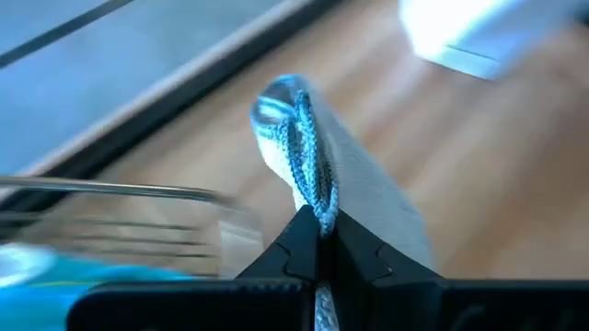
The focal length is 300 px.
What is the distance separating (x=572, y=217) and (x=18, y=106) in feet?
5.44

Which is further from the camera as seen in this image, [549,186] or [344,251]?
[549,186]

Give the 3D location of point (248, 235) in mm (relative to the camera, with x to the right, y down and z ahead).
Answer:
(-37, 53, 232)

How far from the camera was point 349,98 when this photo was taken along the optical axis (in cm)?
28.8

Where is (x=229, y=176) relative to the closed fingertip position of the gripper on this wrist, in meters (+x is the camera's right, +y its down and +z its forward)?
(-0.066, -0.012, 0.140)

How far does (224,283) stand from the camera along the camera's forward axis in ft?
0.12

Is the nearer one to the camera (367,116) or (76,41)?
(367,116)

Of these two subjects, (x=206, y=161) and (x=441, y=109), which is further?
(x=441, y=109)

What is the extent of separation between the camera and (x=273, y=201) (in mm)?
244

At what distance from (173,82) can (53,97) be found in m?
1.27

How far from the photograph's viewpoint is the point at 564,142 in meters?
0.28

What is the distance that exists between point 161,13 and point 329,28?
4.594 ft

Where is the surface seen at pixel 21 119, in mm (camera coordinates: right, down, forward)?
(-1073, -192, 1151)

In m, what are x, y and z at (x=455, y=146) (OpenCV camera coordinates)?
(0.147, -0.020, 0.275)

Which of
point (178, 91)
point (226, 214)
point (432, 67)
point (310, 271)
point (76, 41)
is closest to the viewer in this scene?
point (310, 271)

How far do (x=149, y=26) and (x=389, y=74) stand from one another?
1.42 meters

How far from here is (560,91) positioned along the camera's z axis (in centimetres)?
30.8

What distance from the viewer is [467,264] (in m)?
0.23

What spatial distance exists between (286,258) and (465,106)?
295 mm

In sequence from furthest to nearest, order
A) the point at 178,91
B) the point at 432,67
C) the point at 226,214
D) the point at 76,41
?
the point at 76,41 → the point at 432,67 → the point at 178,91 → the point at 226,214

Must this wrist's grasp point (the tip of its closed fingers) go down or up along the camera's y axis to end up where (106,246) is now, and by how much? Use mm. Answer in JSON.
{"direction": "down", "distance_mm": 40}

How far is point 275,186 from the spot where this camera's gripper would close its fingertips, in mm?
142

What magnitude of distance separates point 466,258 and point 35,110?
1522 mm

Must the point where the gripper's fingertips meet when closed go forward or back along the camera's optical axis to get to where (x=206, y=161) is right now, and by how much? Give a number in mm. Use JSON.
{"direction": "forward", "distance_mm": 144}

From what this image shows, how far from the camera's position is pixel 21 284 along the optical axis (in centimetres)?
19.2

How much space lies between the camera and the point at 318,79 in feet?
0.97

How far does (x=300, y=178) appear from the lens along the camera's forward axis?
98 millimetres
